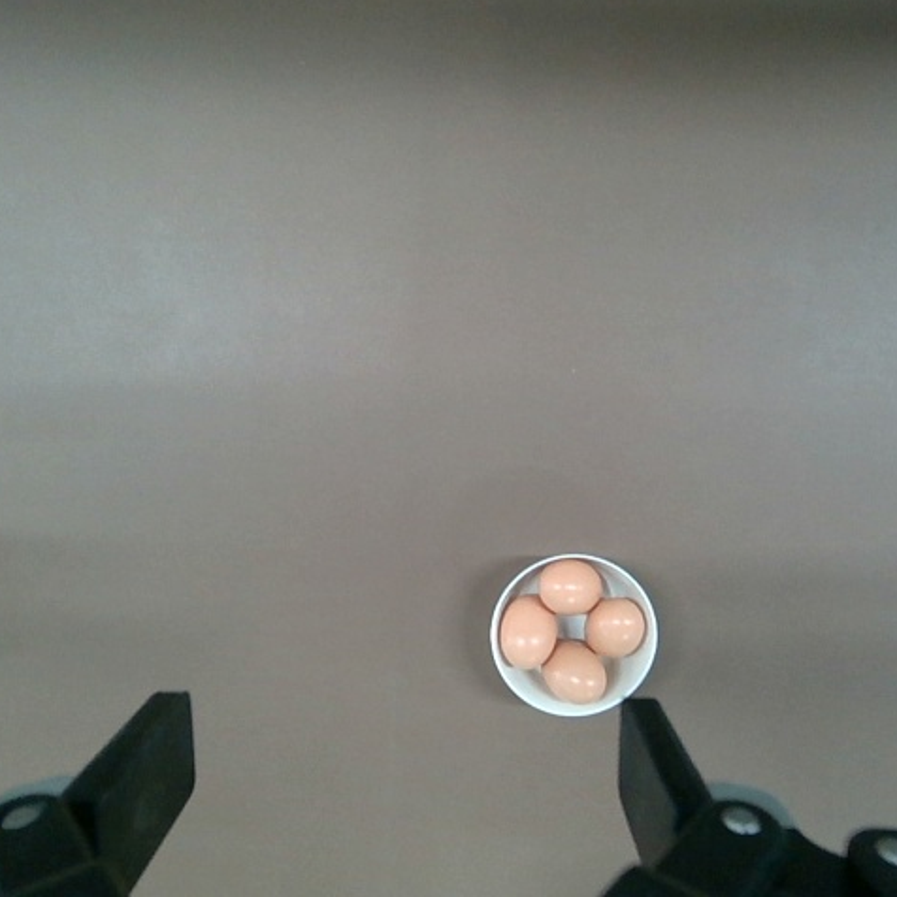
Input: How wide does the hand have to open to take the brown egg at (617, 622)?
(A) 0.8 in
(B) 1.7 in
Output: B
Input: What depth would a depth sensor at the camera report for the brown egg at (617, 622)?
(A) 14.4 in
(B) 20.3 in
Output: B
Input: How far apart, point to point, are the bowl at (626, 671) and the brown egg at (617, 622)?
(A) 1.5 in
(B) 0.9 in
Output: A
